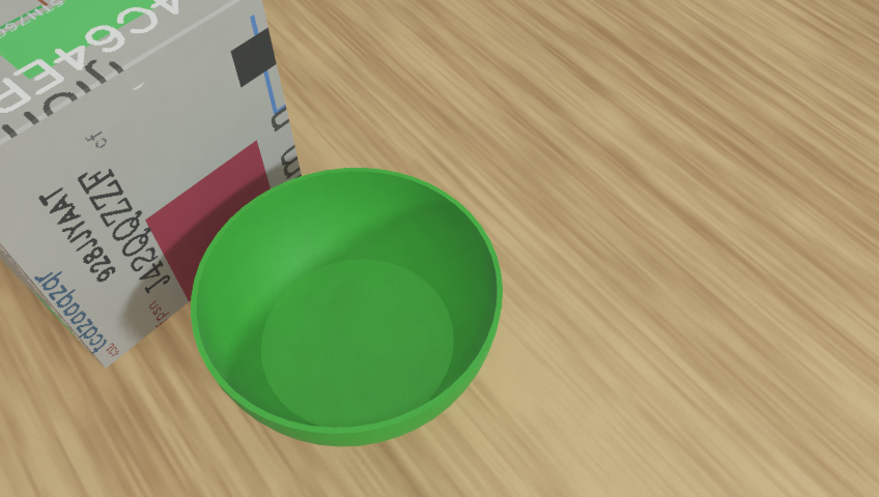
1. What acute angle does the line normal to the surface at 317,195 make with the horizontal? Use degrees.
8
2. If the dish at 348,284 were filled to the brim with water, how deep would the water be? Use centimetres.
3.7
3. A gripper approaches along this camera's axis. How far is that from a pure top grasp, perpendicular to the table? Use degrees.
35
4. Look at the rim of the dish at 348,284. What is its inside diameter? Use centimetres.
9.5
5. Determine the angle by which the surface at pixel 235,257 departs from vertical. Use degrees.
13
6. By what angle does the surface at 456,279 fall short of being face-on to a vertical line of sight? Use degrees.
61
